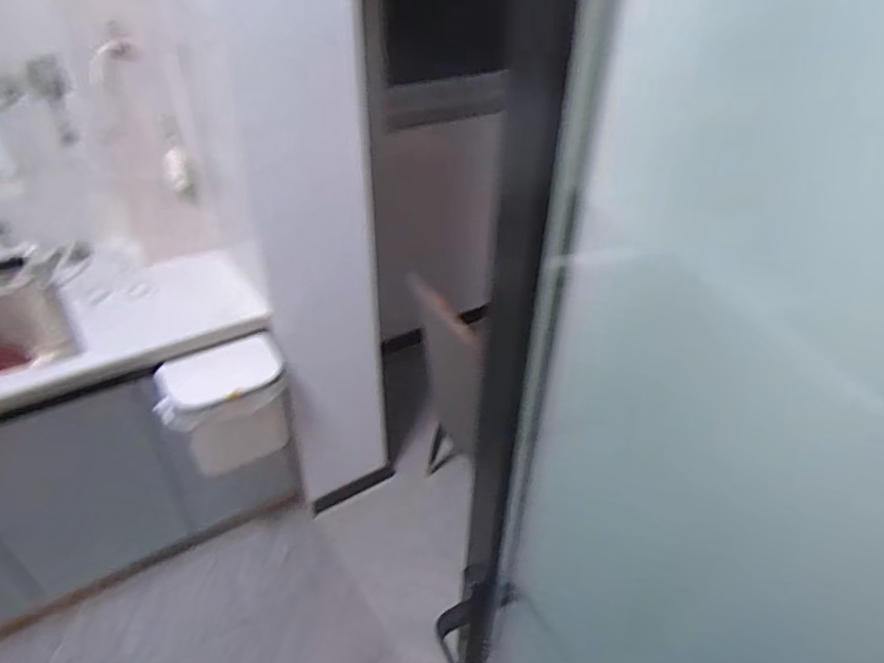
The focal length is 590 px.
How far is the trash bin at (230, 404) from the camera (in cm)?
139.8
